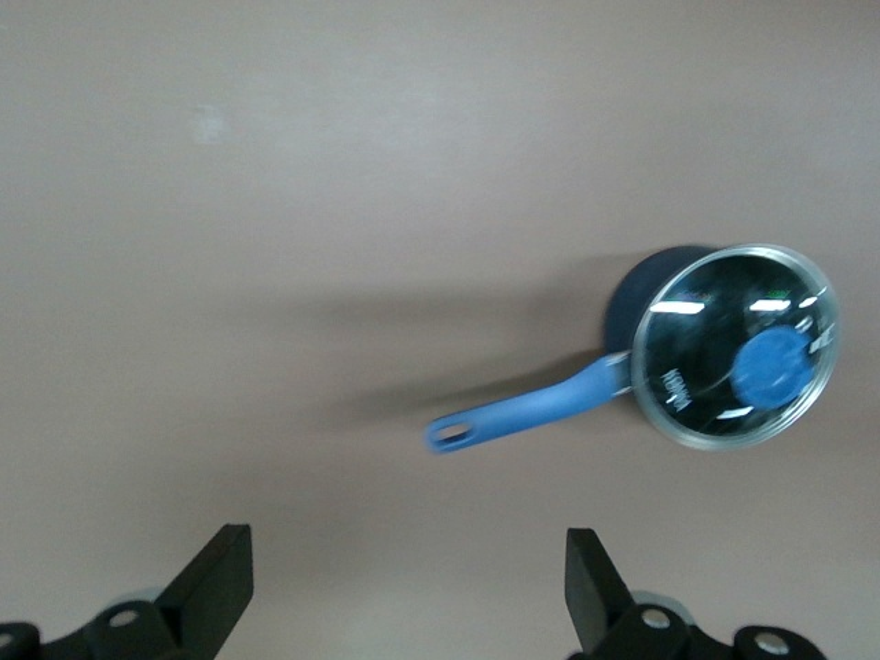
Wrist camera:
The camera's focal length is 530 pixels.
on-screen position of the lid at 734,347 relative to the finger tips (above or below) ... above
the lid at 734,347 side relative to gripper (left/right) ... right
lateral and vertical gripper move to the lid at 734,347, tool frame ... 23.7 centimeters to the right; 3.1 centimeters up
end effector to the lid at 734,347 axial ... 25.3 centimeters
